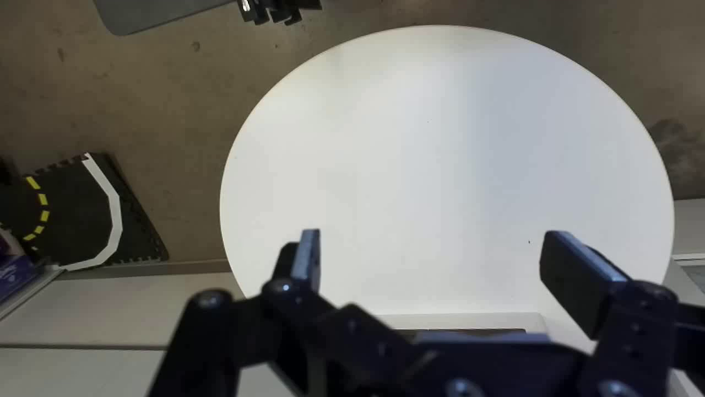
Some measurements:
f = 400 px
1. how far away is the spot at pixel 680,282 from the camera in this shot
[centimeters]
107.5
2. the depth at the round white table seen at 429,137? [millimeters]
764
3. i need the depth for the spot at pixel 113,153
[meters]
1.846
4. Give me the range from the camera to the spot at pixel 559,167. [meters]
0.740
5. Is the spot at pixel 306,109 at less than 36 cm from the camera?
no
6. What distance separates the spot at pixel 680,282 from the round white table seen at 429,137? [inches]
33.8
